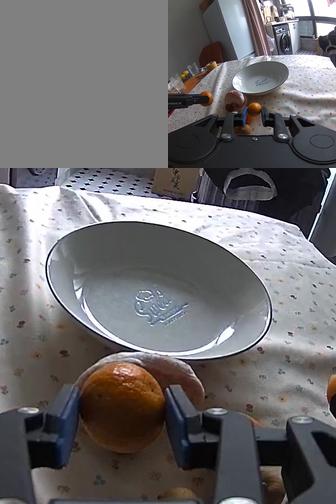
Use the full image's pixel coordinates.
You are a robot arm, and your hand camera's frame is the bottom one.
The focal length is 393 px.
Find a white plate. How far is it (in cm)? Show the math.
Pixel: (76, 260)
Edge pixels: (45, 270), (271, 309)
Span in the image = √((271 − 45)² + (309 − 270)²) = 229 px
Actual span ≈ 20.7 cm
Distance from the camera = focal length × actual span ÷ span in the image = 393 × 20.7 ÷ 229 = 35.5 cm
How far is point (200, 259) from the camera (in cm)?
42.0
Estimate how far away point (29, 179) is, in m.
1.904
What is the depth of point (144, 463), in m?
0.243
